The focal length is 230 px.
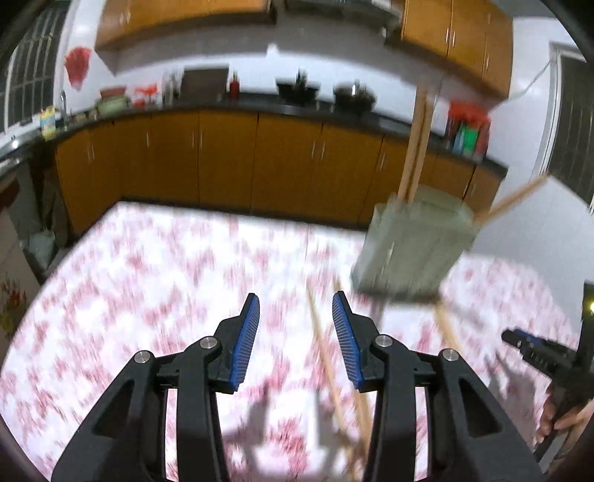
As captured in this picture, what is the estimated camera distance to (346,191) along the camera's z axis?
4.764 feet

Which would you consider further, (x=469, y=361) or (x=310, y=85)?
(x=310, y=85)

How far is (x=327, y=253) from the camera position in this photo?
366 mm

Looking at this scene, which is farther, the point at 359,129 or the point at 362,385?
the point at 359,129

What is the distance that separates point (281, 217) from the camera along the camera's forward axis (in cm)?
158.5

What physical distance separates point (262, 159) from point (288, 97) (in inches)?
18.83

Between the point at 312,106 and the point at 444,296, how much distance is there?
140.2 centimetres

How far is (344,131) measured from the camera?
47.87 inches

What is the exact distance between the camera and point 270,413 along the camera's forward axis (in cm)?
16.3

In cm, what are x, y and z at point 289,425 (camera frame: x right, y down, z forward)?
(-0.7, 16.5, 15.5)

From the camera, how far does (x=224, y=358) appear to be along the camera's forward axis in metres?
0.071

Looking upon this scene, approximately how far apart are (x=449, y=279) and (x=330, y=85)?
1728mm

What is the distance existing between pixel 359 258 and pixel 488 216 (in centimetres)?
18.4

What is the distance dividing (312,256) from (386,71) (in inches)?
74.00

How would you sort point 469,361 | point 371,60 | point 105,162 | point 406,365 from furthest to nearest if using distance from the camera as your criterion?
point 371,60, point 105,162, point 469,361, point 406,365

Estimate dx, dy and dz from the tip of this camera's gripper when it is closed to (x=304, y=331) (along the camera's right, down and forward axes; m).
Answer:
(0.009, 0.067, 0.113)

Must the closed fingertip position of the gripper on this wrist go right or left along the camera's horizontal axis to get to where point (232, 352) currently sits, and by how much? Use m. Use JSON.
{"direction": "left", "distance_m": 0.023}

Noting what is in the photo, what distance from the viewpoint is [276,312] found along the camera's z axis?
0.261 meters

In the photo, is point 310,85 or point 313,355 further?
point 310,85

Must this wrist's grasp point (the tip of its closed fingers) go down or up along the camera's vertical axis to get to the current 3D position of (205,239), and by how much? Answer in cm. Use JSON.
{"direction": "up", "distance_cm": 3.7}

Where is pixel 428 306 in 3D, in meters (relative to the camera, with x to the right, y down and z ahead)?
(0.201, 0.100, 0.296)

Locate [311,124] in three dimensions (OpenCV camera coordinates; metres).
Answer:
(0.088, -0.670, 1.201)

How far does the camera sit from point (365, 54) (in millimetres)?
1313

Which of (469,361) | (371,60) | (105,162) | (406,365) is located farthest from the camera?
(371,60)

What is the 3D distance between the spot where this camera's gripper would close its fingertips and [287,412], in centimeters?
12.7

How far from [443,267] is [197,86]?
2.018m

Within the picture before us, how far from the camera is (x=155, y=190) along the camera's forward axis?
1.452m
